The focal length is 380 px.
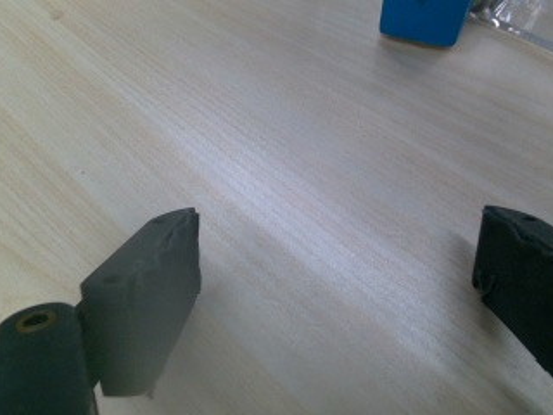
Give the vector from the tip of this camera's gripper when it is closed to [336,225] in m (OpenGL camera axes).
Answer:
(0.001, 0.001, -0.001)

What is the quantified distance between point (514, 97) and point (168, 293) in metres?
0.127

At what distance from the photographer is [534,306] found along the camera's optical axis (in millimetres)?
68

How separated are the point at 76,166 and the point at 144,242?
0.245ft

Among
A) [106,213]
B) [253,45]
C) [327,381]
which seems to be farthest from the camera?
[253,45]

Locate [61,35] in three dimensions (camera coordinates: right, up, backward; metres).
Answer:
(-0.091, 0.073, -0.166)

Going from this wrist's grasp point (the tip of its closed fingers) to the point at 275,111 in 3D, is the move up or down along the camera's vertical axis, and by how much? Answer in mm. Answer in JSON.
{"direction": "up", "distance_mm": 41}

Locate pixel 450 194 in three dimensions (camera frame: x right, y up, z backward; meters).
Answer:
(0.054, 0.004, -0.112)

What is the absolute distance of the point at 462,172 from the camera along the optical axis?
0.376 ft

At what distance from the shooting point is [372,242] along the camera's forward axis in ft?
0.357

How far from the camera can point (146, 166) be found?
0.131 meters

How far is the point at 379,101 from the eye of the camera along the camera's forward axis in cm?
13.0

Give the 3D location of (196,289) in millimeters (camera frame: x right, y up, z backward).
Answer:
(-22, -23, -107)

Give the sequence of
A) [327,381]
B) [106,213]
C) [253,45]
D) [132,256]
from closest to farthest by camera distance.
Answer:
[132,256] → [327,381] → [106,213] → [253,45]

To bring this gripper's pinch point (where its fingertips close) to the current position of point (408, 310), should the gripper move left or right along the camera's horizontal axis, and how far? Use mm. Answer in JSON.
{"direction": "right", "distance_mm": 19}

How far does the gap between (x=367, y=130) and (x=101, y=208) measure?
91 mm

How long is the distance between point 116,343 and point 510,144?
123mm

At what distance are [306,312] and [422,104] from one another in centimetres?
8.1

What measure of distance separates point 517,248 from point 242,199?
77 mm

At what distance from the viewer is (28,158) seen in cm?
13.9

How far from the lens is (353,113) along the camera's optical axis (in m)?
0.130

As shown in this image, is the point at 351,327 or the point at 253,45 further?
the point at 253,45

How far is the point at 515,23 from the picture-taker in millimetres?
136

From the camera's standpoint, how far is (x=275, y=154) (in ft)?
0.414

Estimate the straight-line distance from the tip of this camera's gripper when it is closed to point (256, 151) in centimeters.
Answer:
3.8

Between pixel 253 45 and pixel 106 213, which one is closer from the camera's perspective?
pixel 106 213
